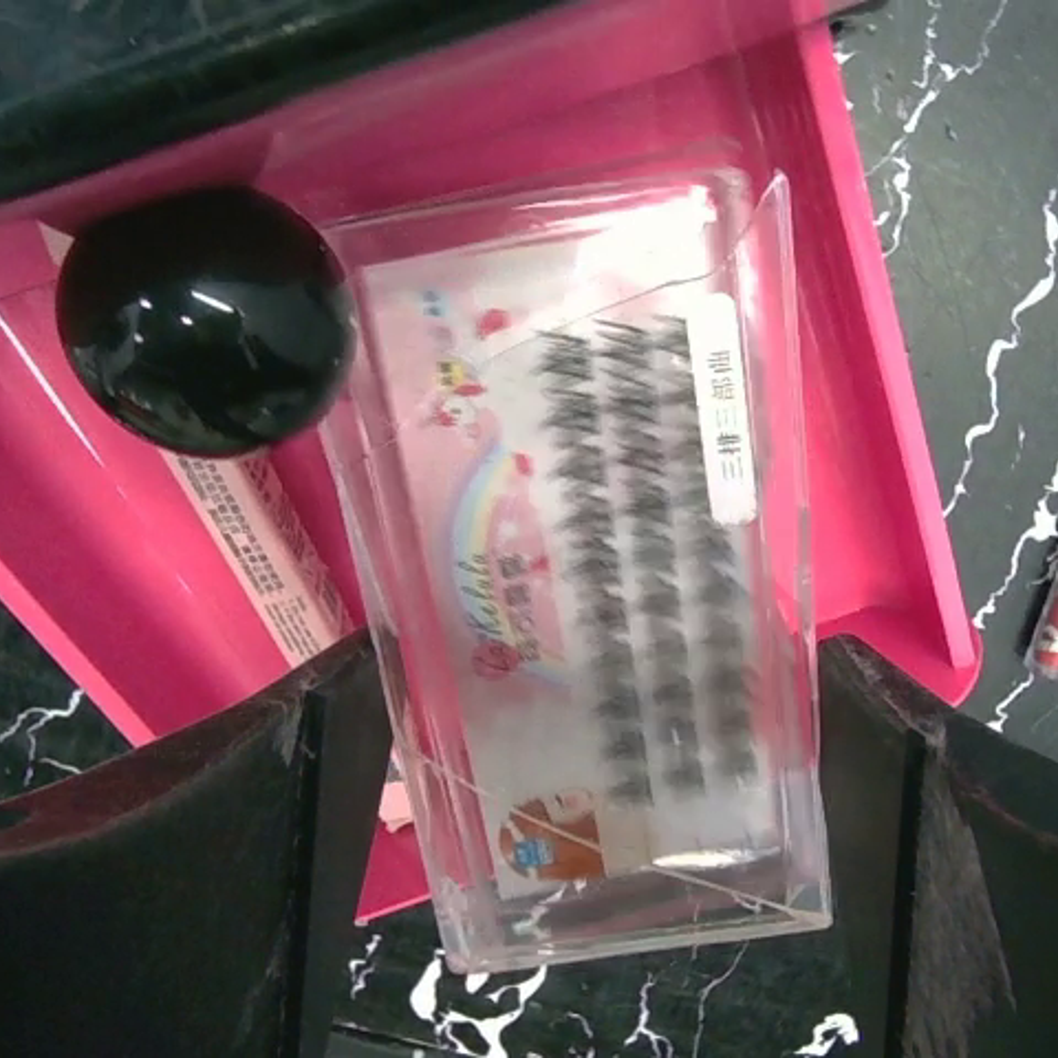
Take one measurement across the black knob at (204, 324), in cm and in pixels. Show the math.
Actual size ≈ 2.9 cm
Edge pixels: (76, 368), (341, 279)
Size in pixels = √((341 - 76)² + (368 - 279)²) = 280 px
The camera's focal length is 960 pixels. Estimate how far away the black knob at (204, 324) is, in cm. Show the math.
Distance from the camera = focal length · actual size / size in pixels = 960 · 2.9 / 280 = 9.9 cm
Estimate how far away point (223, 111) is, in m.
0.072
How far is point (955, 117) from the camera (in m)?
0.245
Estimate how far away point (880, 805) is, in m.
0.104
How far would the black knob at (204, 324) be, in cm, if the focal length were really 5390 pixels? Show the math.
Distance from the camera = focal length · actual size / size in pixels = 5390 · 2.9 / 280 = 55.8 cm
